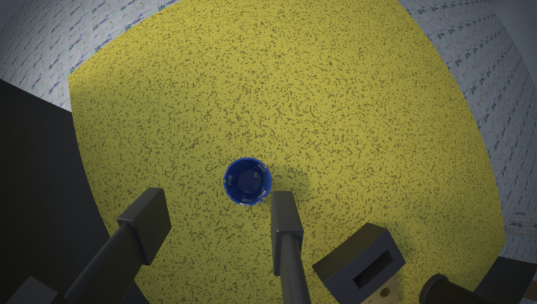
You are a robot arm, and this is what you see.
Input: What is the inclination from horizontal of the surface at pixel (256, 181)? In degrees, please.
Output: 0
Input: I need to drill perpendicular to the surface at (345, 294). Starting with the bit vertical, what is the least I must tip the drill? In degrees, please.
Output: 0
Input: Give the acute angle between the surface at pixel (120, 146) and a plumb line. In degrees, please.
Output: 90
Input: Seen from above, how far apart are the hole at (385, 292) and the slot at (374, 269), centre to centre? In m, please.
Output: 0.092
